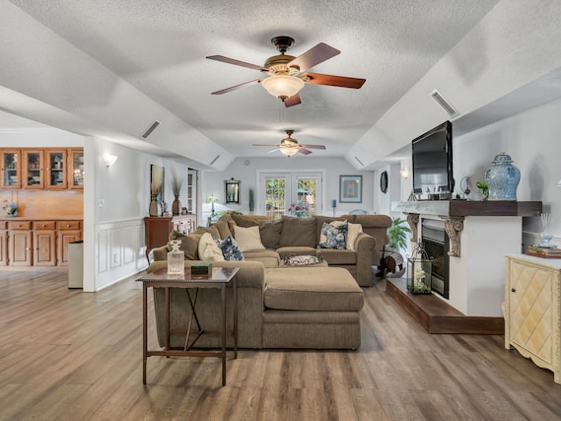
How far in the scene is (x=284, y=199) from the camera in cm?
1120

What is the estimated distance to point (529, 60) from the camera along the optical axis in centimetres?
262

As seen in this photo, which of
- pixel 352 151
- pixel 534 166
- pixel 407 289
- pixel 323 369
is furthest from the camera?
pixel 352 151

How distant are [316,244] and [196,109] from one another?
2.87 meters

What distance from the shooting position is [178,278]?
272 centimetres

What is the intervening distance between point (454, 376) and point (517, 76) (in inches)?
85.2

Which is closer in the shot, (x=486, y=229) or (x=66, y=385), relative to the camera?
(x=66, y=385)

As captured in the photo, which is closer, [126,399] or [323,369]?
[126,399]

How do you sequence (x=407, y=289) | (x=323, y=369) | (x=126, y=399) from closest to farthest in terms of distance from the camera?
(x=126, y=399) < (x=323, y=369) < (x=407, y=289)

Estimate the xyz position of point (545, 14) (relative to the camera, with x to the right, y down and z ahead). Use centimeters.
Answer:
(155, -114, 231)

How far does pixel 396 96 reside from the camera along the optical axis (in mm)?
4867

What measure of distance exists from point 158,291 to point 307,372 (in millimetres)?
1372

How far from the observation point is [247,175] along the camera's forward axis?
36.8ft

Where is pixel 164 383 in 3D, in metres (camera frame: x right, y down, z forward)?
(-0.79, 1.16, 2.70)

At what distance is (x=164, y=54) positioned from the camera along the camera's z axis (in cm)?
354

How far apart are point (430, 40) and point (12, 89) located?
3.31 meters

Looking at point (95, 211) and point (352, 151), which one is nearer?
point (95, 211)

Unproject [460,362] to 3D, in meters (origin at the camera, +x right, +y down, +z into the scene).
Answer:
(1.38, 1.16, 3.03)

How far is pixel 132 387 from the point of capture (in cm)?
262

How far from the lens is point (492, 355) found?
317 centimetres

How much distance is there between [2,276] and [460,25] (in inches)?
283

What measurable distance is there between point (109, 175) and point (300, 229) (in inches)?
121

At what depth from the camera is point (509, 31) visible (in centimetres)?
264
